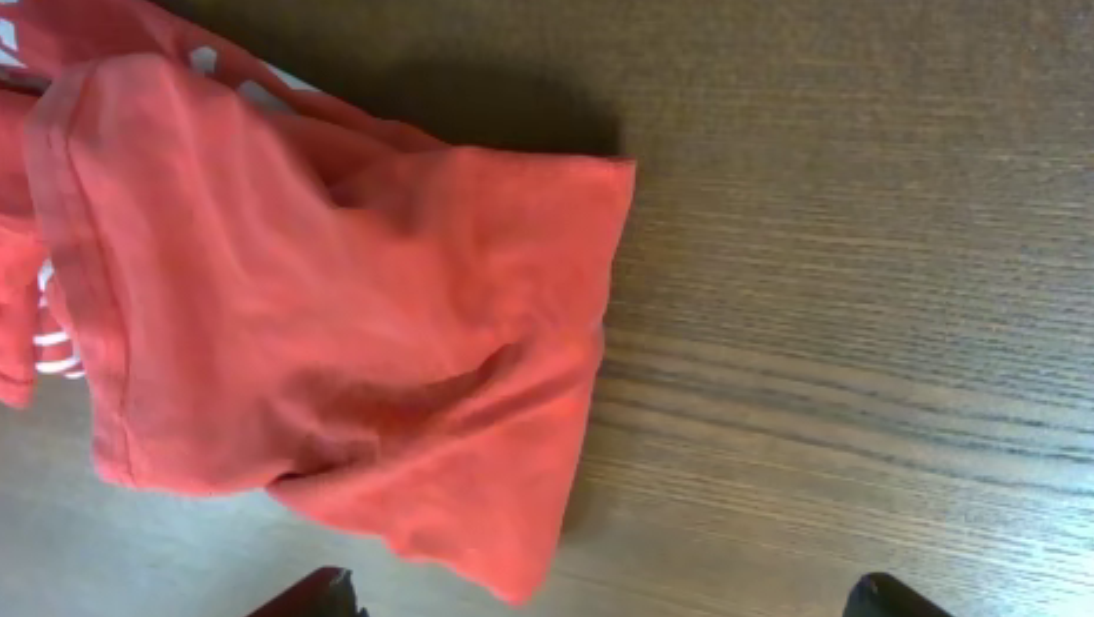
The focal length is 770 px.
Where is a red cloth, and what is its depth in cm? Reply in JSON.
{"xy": [328, 288], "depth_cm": 21.5}
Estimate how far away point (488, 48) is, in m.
0.23
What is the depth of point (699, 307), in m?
0.24
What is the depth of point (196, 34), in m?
0.25
